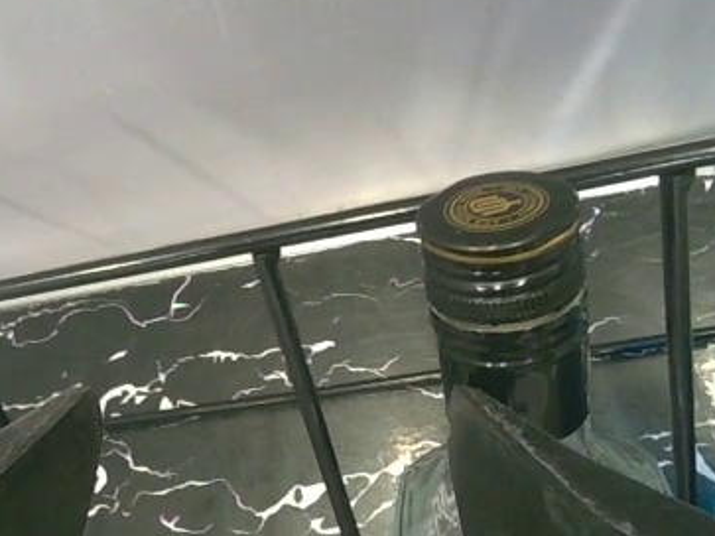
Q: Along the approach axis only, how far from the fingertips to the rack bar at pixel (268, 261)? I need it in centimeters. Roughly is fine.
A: Around 4 centimeters.
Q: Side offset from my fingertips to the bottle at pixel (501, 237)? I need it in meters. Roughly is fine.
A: Right 0.04 meters.
